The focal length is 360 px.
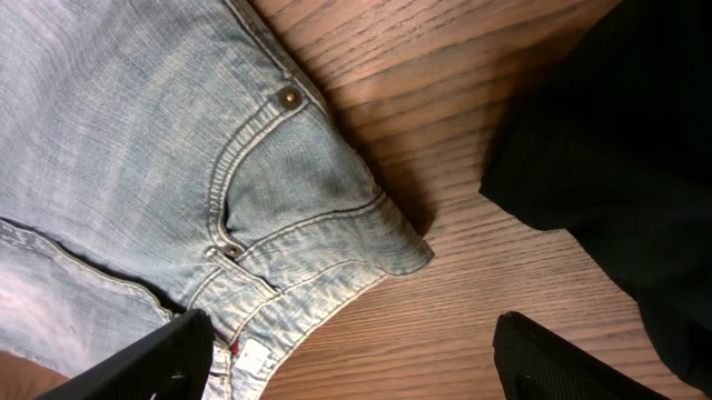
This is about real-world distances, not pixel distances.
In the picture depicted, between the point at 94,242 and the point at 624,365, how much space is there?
32.6 cm

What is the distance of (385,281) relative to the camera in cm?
21.0

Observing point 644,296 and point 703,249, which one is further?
point 644,296

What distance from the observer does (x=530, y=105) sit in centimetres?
12.9

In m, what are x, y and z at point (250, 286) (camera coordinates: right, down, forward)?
(-0.061, 0.053, 0.217)

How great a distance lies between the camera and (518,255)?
180 mm

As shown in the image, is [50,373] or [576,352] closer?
[576,352]

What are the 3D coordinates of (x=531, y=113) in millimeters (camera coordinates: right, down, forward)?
(63, -30, 126)

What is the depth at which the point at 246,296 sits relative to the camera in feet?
0.733

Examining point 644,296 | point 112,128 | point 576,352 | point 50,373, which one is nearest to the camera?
point 576,352

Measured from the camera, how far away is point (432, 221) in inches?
7.22

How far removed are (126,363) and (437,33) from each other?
14.3 cm

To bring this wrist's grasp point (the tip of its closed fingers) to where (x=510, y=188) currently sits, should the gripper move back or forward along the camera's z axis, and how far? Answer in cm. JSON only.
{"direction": "forward", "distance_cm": 4.9}

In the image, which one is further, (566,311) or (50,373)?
(50,373)

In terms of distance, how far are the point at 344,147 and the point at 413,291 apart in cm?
9.9

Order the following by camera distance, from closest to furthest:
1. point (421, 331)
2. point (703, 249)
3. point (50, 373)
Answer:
point (703, 249), point (421, 331), point (50, 373)

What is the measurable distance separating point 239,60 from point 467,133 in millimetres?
103

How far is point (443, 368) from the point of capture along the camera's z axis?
234mm

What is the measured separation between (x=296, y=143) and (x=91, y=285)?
204 millimetres

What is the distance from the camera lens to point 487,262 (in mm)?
187

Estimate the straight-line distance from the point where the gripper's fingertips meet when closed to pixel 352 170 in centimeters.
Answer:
8.2

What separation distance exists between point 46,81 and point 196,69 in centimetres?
9.3

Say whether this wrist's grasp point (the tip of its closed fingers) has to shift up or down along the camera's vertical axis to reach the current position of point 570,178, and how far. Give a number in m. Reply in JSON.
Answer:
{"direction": "up", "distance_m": 0.042}

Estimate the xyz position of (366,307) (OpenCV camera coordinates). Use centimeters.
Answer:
(0.9, 6.8, 22.5)

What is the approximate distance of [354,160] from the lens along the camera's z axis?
161mm

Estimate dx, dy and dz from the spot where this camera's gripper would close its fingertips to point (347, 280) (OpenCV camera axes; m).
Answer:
(-0.003, 0.012, 0.110)

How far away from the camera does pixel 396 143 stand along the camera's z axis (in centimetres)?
16.8
